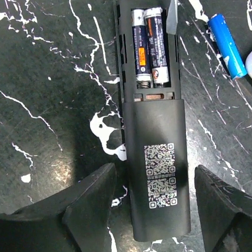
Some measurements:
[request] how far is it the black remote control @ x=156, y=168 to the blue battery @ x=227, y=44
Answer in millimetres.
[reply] roughly 93 mm
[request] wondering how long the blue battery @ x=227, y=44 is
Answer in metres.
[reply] It's 0.043 m long.
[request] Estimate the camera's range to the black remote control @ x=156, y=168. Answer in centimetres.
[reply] 14.2 cm from the camera.
